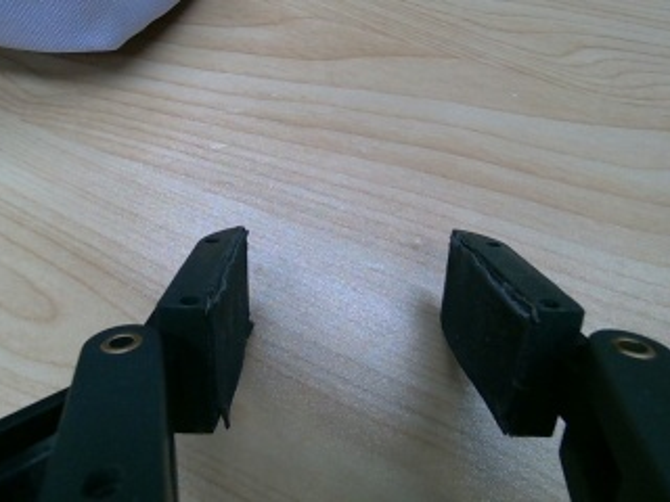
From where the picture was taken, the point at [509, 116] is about 15cm away.
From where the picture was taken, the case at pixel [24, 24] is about 13cm away.
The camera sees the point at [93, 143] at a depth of 13cm.
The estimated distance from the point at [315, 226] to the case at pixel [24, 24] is 10cm.
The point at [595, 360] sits 6cm from the camera.
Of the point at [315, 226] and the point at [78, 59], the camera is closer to the point at [315, 226].
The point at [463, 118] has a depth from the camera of 14cm.
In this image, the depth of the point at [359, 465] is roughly 9cm.
